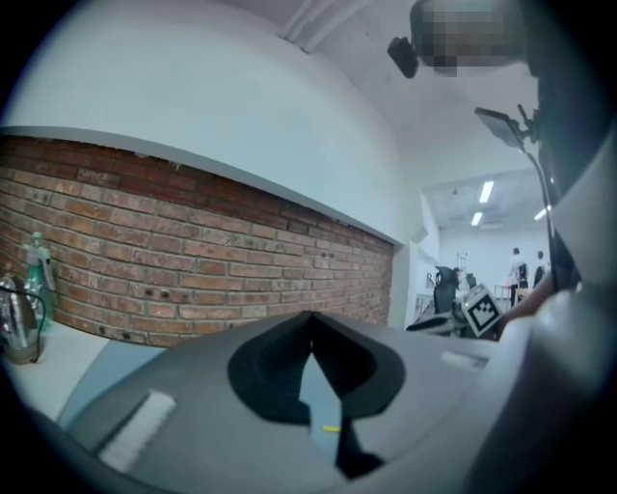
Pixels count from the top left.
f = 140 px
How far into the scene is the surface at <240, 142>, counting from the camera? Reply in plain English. From the viewpoint of this photo, the surface at <240, 142> is 16.4 in away.
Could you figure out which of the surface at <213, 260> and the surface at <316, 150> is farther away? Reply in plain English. Comparing the surface at <213, 260> with the surface at <316, 150>, the object at greater depth is the surface at <316, 150>.
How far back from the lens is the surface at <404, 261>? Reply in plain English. The camera sees the surface at <404, 261> at a depth of 56.4 in.
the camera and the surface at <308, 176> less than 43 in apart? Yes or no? yes
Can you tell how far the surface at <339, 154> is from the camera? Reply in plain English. The z-distance from the camera to the surface at <339, 154> is 29.9 in.
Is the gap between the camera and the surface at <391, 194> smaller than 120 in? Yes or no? yes
